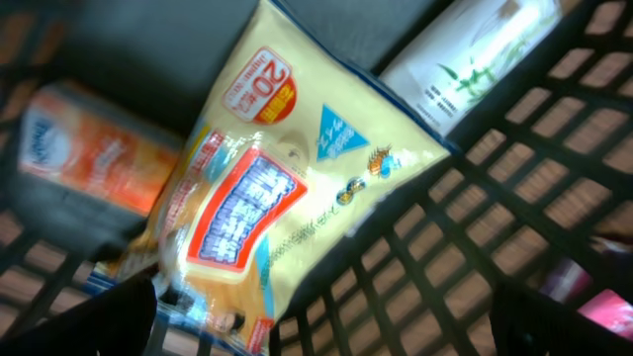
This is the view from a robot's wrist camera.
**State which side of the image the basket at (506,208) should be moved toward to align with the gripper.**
left

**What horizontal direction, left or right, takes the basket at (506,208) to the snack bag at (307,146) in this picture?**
left

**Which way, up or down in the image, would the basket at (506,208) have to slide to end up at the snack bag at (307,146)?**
up

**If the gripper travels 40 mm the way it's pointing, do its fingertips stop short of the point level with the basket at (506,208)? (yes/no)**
yes

